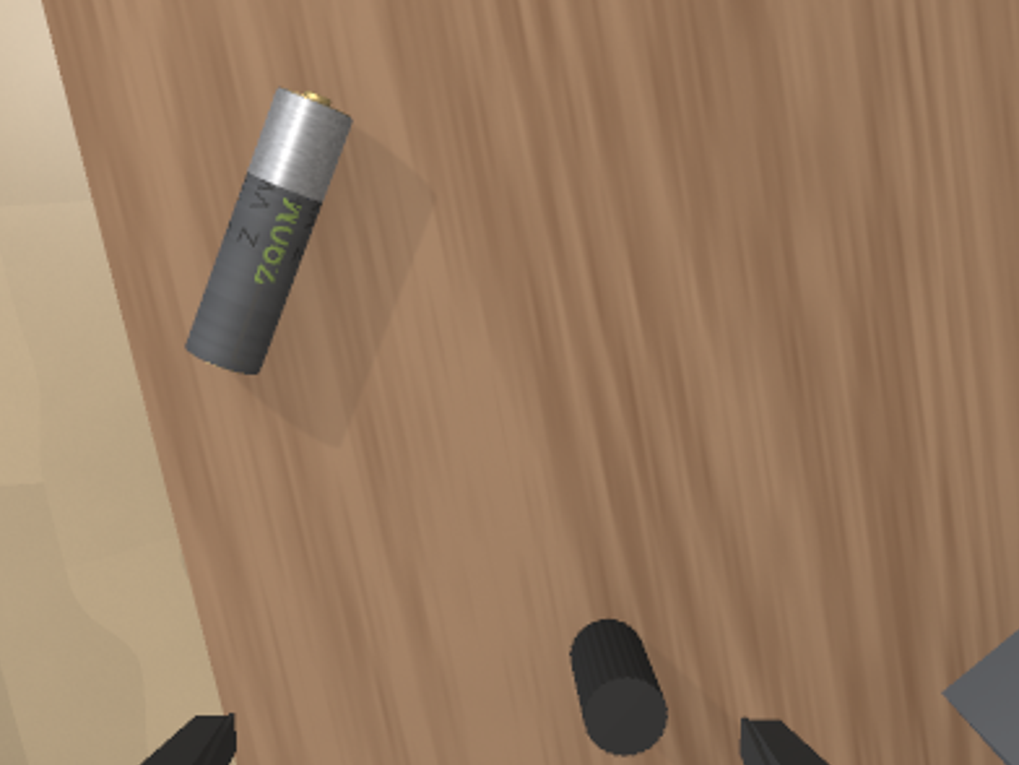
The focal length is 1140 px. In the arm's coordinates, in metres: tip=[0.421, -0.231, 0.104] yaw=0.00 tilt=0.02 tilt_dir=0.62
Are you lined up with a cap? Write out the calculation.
Cap: pixel (617, 688)
Spot straight below the gripper: (483, 567)
Error right in the picture ~ 0.023 m
Error up in the picture ~ -0.012 m
Picture right, in the arm's axes = (cos(yaw), sin(yaw)) = (cos(0.00), sin(0.00)) = (1.000, 0.000)
Picture up, in the arm's axes = (-sin(yaw), cos(yaw)) = (0.000, 1.000)
Move = error right * picture right + error up * picture up = 0.023 * (1.000, 0.000) + (-0.012) * (0.000, 1.000) = (0.023, -0.012) m
New position = tip + move = (0.421, -0.231) + (0.023, -0.012) = (0.444, -0.243) m
Distance to move = sqrt(0.023**2 + (-0.012)**2) = 0.026 m
Lined up (within 0.02 m)? 0.026 >= 0.02, so no
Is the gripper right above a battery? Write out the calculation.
Battery: pixel (269, 230)
Spot straight below the gripper: (483, 567)
Error right in the picture ~ -0.038 m
Error up in the picture ~ 0.067 m
Picture right, in the arm's axes = (cos(yaw), sin(yaw)) = (cos(0.00), sin(0.00)) = (1.000, 0.000)
Picture up, in the arm's axes = (-sin(yaw), cos(yaw)) = (0.000, 1.000)
Move = error right * picture right + error up * picture up = -0.038 * (1.000, 0.000) + 0.067 * (0.000, 1.000) = (-0.038, 0.067) m
New position = tip + move = (0.421, -0.231) + (-0.038, 0.067) = (0.383, -0.164) m
Distance to move = sqrt((-0.038)**2 + 0.067**2) = 0.077 m
Lined up (within 0.02 m)? 0.077 >= 0.02, so no
